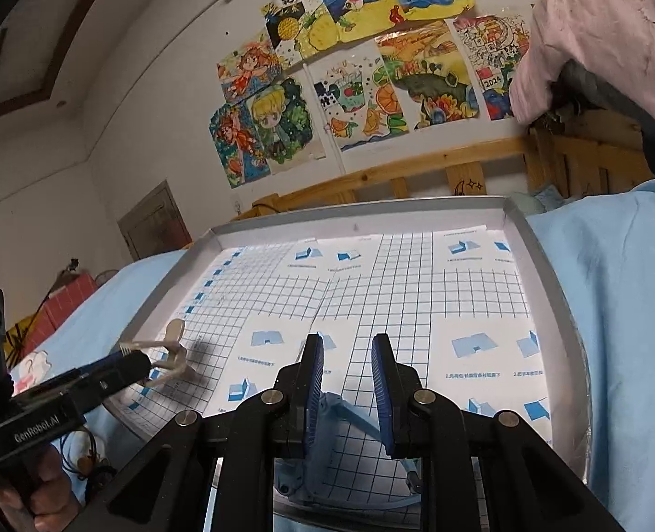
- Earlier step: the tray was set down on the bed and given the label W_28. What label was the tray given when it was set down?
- W_28
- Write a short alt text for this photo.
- Black gripper jaws reach over a grey-rimmed tray on a blue-covered bed, with colourful drawings on the wall behind.
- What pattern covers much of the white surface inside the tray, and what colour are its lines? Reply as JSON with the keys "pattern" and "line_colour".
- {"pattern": "grid", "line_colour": "dark"}
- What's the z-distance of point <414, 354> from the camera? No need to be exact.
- 154 millimetres
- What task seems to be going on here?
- Grippers seem to be handling small objects, such as a beige clip-like item and a blue item, in a tray on a bed.
